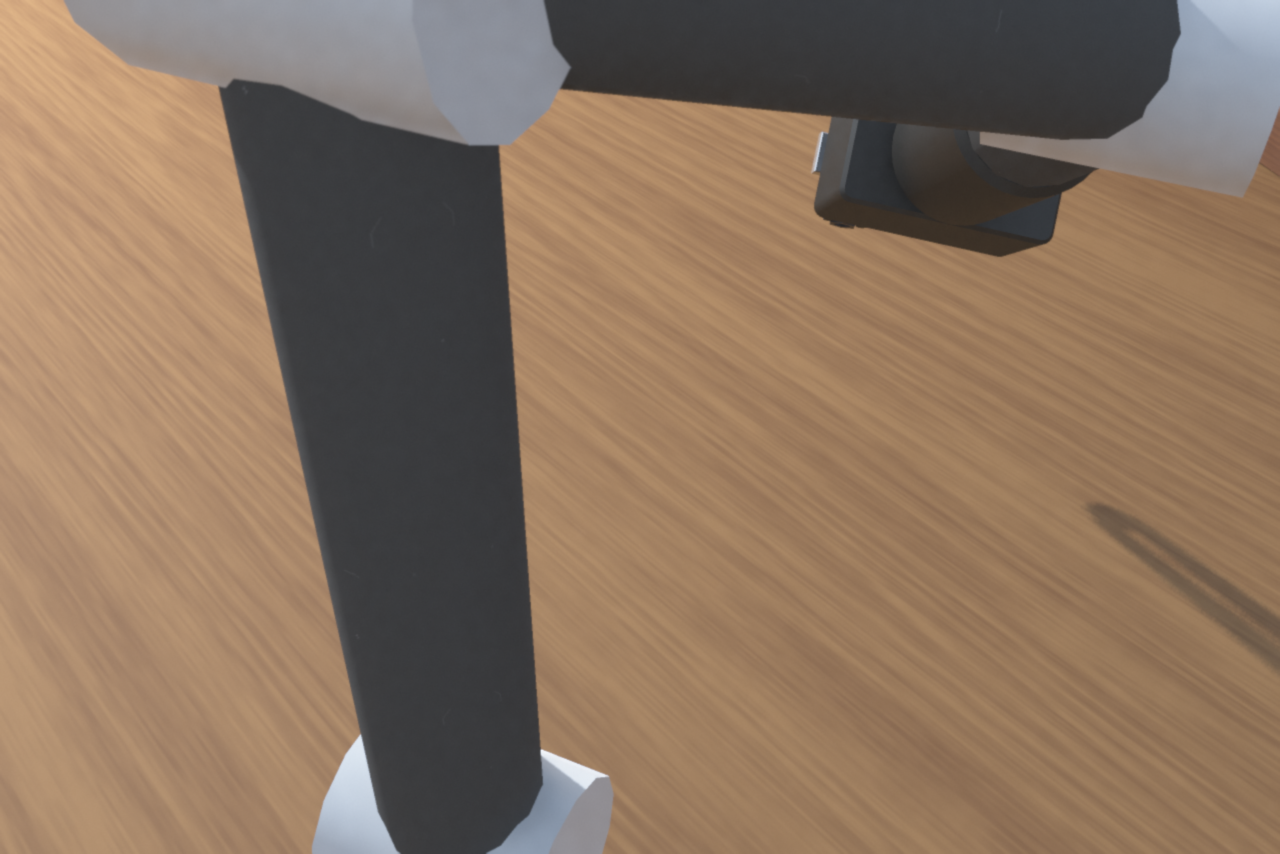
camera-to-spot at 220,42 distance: 8 inches.
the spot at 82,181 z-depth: 36 inches.
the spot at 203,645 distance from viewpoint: 23 inches.
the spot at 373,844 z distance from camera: 15 inches.
